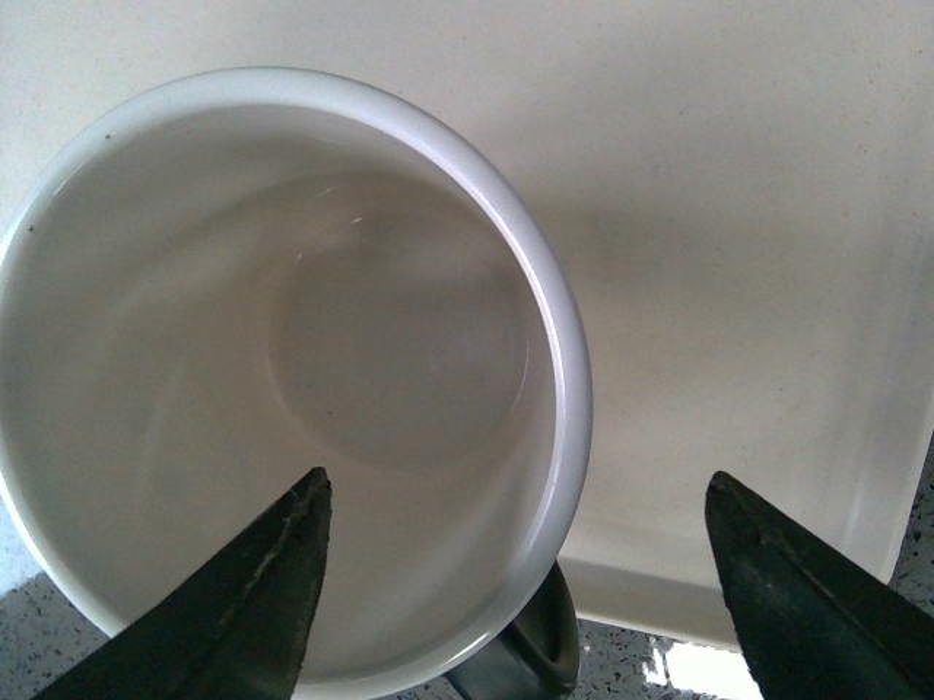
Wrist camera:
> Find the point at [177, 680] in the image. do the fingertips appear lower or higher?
higher
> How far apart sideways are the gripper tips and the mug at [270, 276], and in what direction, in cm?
6.3 centimeters to the left
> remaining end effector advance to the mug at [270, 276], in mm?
76 millimeters
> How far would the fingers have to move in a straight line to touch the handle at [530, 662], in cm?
3.0 centimeters
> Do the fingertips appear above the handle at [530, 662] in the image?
yes
